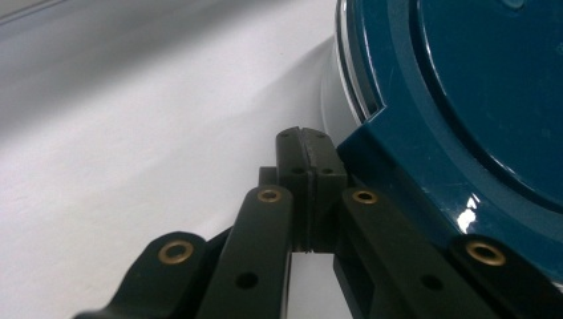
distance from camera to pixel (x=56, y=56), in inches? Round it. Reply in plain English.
The camera is separated from pixel (x=56, y=56) by 5 in.
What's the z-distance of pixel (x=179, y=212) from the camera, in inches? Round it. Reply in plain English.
Pixel (x=179, y=212) lies at roughly 5 in from the camera.
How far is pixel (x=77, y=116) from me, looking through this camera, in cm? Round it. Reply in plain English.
Looking through the camera, pixel (x=77, y=116) is about 12 cm away.
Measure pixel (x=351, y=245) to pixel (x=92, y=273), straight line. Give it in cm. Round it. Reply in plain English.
distance from pixel (x=351, y=245) to pixel (x=92, y=273) is roughly 10 cm
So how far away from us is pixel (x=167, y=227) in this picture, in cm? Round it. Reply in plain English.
From the lens, pixel (x=167, y=227) is about 12 cm away.
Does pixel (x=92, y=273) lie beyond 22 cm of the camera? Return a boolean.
false
